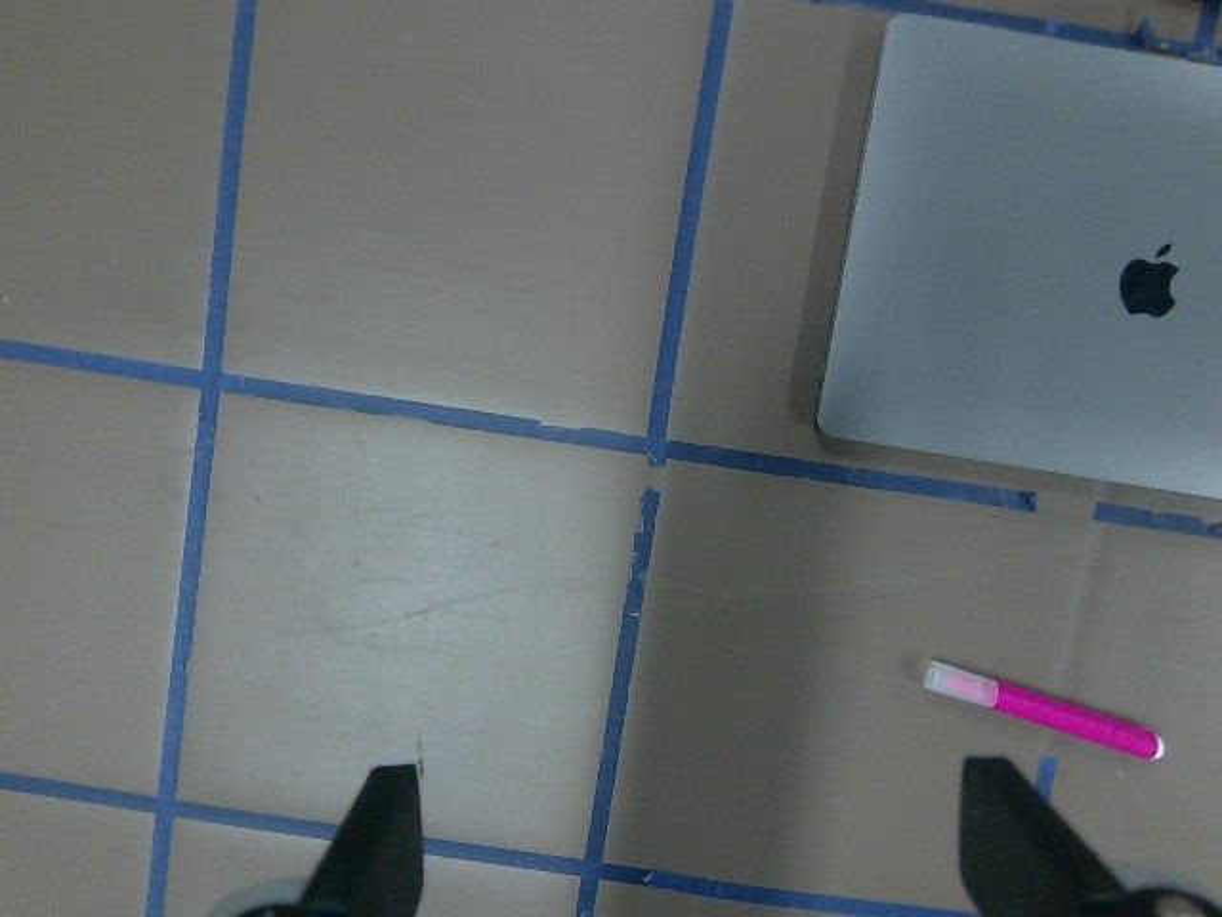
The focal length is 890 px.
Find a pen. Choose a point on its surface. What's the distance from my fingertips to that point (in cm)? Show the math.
Where the fingertips would meet: pixel (684, 779), depth ≈ 16.0 cm
Pen: pixel (1007, 698), depth ≈ 47.8 cm
Forward = object depth - fingertip depth = 47.8 - 16.0 = 31.8 cm
Right of the fingertips ≈ 19.9 cm
Down from the fingertips ≈ 7.0 cm
Straight-line distance = √(forward² + right² + down²) = √(31.8² + 19.9² + 7.0²) = 38.2 cm
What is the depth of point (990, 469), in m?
0.475
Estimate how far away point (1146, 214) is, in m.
0.451
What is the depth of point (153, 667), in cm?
49.2
